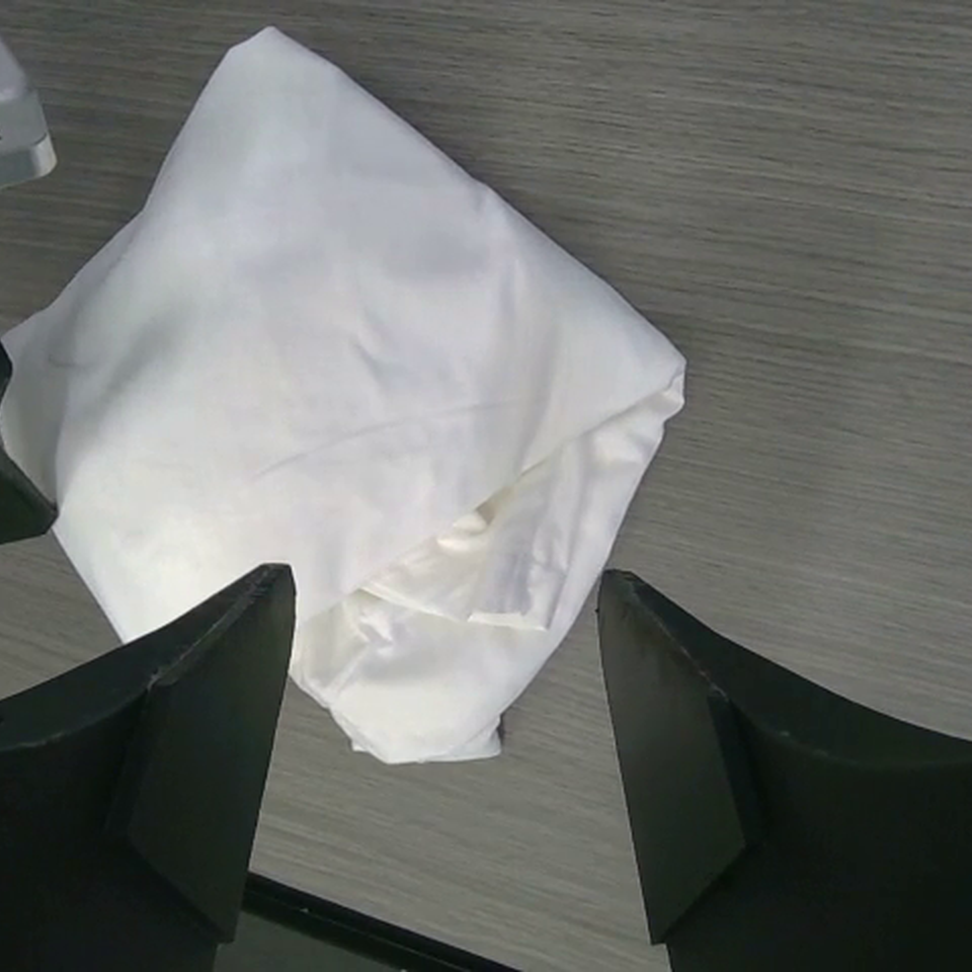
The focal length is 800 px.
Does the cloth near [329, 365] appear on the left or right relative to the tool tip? left
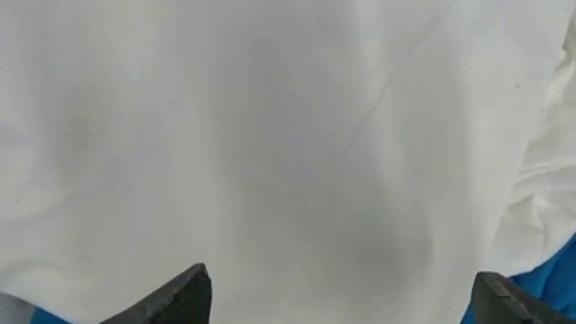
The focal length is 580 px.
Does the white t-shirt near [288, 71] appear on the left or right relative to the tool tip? left
